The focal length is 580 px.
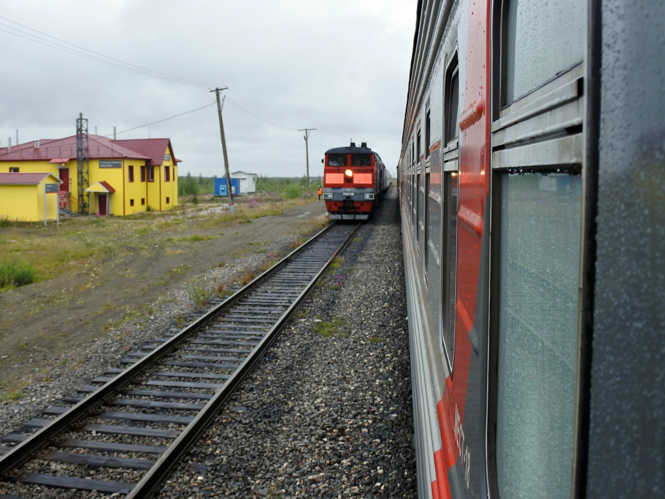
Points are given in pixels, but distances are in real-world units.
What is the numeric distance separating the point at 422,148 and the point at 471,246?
10.9ft

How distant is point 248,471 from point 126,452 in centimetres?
111

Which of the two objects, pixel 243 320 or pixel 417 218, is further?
pixel 243 320

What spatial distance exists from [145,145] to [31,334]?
36.4 metres

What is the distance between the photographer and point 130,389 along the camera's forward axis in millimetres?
6041

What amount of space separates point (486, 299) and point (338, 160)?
21.9 meters

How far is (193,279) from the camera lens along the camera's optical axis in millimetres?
12567

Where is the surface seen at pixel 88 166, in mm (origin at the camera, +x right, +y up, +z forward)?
(-16215, 5506, 37701)

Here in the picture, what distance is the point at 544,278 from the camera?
104 centimetres

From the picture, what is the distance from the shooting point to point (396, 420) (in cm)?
531

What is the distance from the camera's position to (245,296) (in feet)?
33.7

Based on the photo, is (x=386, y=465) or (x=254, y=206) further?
(x=254, y=206)

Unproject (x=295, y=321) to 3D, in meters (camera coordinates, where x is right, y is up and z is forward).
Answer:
(-0.56, -1.08, 8.59)

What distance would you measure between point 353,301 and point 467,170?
26.6 feet

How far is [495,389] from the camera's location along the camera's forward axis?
1.39 metres

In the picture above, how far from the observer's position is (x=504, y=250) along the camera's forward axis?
136 cm

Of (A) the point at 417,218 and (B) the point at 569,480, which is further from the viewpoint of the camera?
(A) the point at 417,218

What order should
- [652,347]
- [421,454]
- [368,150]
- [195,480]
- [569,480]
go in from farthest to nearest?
[368,150]
[195,480]
[421,454]
[569,480]
[652,347]

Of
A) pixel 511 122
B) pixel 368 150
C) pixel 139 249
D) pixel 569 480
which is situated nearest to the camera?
pixel 569 480

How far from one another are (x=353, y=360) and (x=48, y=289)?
329 inches

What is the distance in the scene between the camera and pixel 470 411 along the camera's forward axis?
1.59 meters

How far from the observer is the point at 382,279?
11764 millimetres

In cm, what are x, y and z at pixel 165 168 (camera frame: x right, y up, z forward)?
(-1263, 612, 4302)
